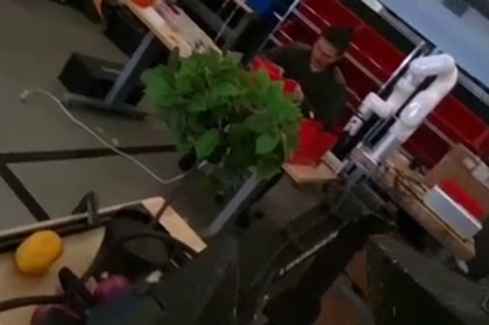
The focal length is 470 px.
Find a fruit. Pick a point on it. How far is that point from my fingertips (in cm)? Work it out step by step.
Where the fingertips would meet: at (306, 260), depth ~ 11.0 cm
Fruit: at (39, 249), depth ~ 68.0 cm
Forward = object depth - fingertip depth = 68.0 - 11.0 = 57.0 cm
Right of the fingertips ~ -33.6 cm
Down from the fingertips ~ 8.3 cm
Distance = sqrt(forward**2 + right**2 + down**2) = sqrt(57.0**2 + (-33.6)**2 + 8.3**2) = 66.7 cm
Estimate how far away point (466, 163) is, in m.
2.99
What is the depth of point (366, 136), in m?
2.54
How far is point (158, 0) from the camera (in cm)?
305.7
